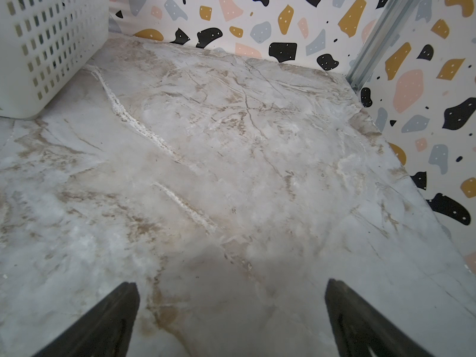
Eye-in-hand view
1. Robot, is the white perforated basket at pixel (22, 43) under 10 cm from your finger tips? Answer yes or no.
No.
